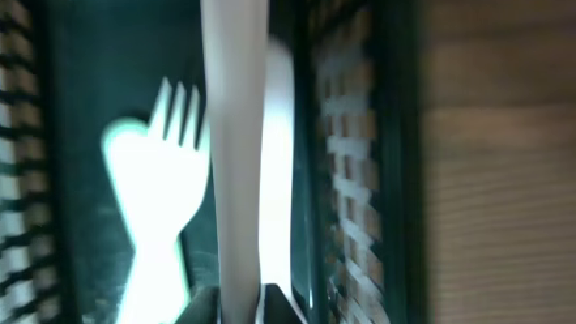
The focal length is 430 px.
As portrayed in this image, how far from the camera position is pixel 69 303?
16.5 cm

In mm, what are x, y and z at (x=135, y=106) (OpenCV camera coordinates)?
(-62, -23, 166)

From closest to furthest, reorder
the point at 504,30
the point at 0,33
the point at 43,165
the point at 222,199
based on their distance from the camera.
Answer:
the point at 222,199
the point at 0,33
the point at 43,165
the point at 504,30

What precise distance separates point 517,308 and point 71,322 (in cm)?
19.1

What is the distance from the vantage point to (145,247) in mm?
170

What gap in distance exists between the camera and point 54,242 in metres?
0.15

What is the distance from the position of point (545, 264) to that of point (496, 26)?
4.06 inches

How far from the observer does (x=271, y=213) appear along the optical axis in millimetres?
167

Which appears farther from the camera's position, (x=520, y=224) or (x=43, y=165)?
(x=520, y=224)

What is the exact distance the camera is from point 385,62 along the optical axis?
107mm

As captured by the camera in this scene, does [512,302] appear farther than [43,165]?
Yes

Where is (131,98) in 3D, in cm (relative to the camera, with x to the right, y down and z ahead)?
(-6.4, -2.6, 16.5)

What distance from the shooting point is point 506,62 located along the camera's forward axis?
186 millimetres

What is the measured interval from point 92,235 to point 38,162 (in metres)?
0.04

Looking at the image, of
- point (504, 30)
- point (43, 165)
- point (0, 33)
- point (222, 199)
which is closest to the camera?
point (222, 199)

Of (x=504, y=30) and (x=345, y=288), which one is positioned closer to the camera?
(x=345, y=288)

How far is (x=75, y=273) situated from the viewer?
16.9 cm

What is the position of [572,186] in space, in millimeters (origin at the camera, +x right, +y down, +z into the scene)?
(119, 10, 193)

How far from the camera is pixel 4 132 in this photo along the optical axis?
0.422 ft

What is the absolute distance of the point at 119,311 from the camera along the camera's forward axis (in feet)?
0.57

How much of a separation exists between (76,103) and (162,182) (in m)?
0.05

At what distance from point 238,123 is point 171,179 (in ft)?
0.26
